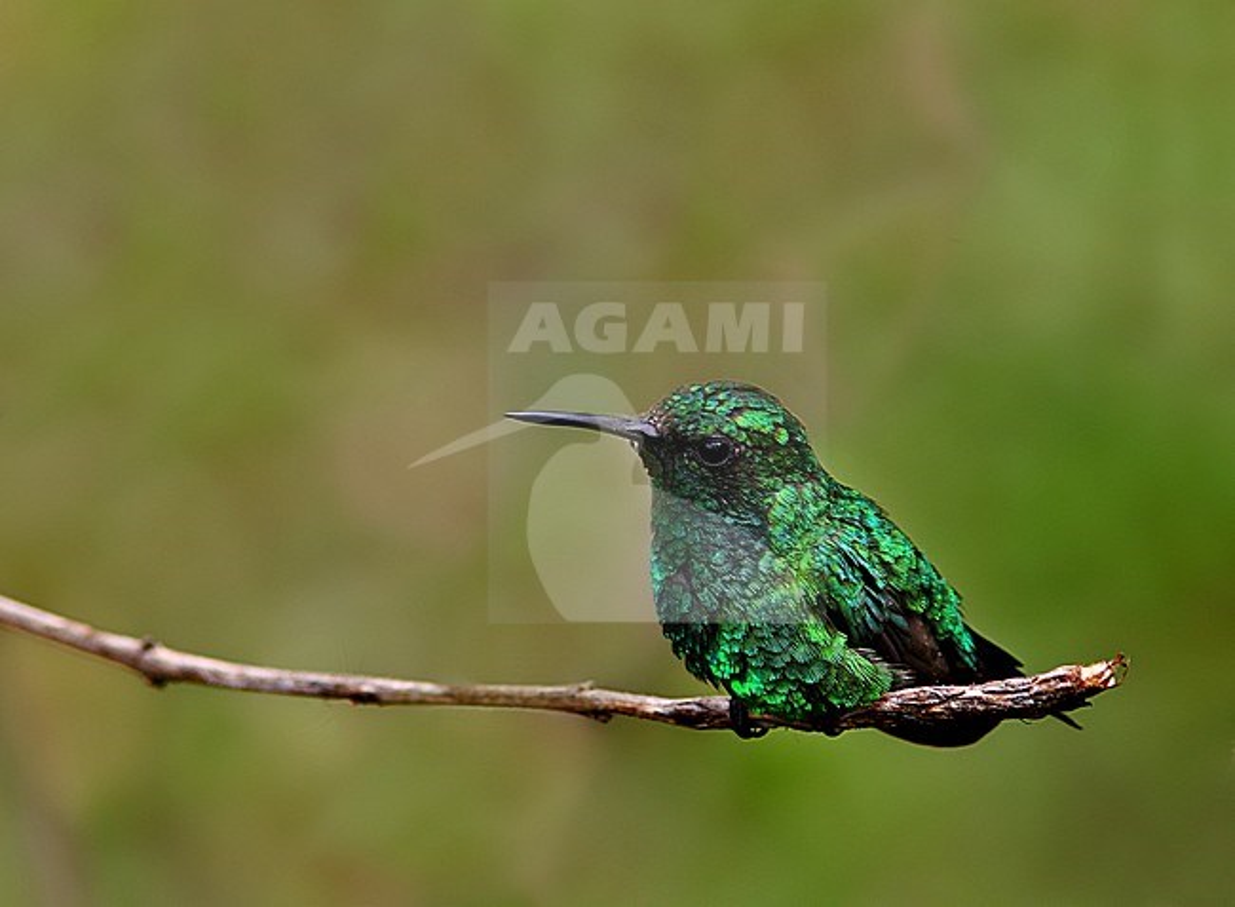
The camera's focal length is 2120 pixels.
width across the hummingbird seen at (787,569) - 28 millimetres
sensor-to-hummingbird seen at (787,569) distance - 240 millimetres
